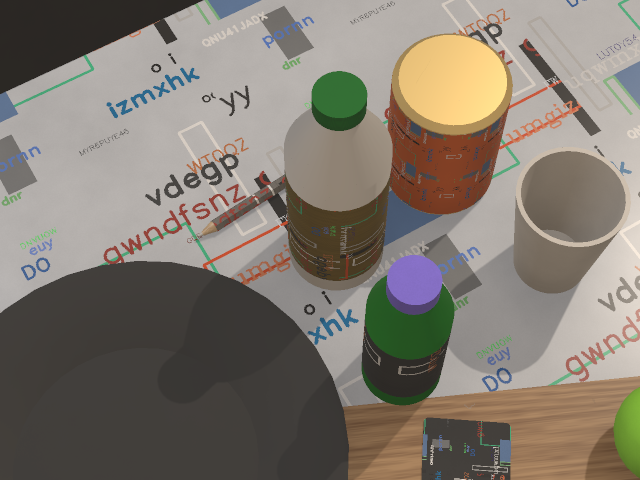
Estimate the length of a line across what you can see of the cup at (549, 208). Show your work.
Physical size ≈ 6.5 cm
Edges: (517, 183), (603, 250)
Size in the image = √((603 - 517)² + (250 - 183)²) = 109 px
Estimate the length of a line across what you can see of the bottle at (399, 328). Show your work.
Physical size ≈ 4.8 cm
Edges: (364, 324), (449, 335)
Size in the image = √((449 - 364)² + (335 - 324)²) = 86 px
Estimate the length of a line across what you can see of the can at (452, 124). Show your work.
Physical size ≈ 7.1 cm
Edges: (388, 116), (502, 131)
Size in the image = √((502 - 388)² + (131 - 116)²) = 115 px
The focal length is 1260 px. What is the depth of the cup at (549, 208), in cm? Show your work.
Distance from the camera = focal length × physical size / size in the image = 1260 × 6.5 / 109 = 75.1 cm
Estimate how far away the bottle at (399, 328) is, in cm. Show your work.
Distance from the camera = focal length × physical size / size in the image = 1260 × 4.8 / 86 = 70.3 cm
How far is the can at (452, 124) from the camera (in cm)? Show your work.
Distance from the camera = focal length × physical size / size in the image = 1260 × 7.1 / 115 = 77.8 cm
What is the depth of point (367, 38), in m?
0.915
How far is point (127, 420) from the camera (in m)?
0.780
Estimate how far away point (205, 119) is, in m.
0.884
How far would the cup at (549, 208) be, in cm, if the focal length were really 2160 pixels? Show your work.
Distance from the camera = focal length × physical size / size in the image = 2160 × 6.5 / 109 = 128.8 cm
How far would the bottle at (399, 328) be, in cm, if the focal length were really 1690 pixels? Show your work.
Distance from the camera = focal length × physical size / size in the image = 1690 × 4.8 / 86 = 94.3 cm
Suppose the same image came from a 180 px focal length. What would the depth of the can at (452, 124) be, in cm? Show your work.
Distance from the camera = focal length × physical size / size in the image = 180 × 7.1 / 115 = 11.1 cm
